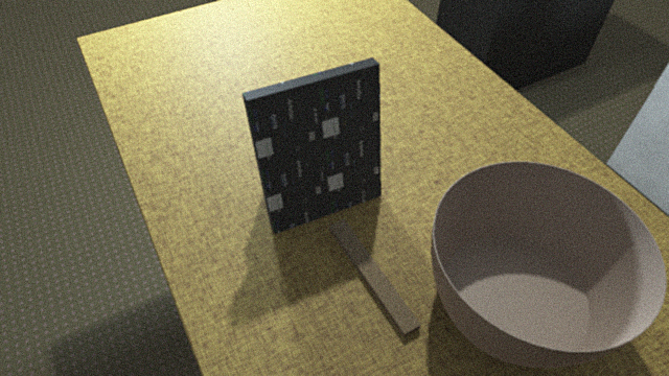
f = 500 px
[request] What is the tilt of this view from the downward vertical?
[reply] Around 40°
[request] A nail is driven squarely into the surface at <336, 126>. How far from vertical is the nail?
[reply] Around 80°
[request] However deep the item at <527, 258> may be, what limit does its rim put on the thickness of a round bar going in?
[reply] Around 9 inches
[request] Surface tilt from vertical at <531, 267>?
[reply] Around 90°
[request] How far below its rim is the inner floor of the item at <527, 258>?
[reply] Around 4 inches
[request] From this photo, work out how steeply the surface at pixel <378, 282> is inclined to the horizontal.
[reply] Around 0°
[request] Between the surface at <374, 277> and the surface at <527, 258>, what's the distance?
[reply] Around 7 inches
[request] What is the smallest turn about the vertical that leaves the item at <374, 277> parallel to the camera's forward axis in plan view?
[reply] Around 30°
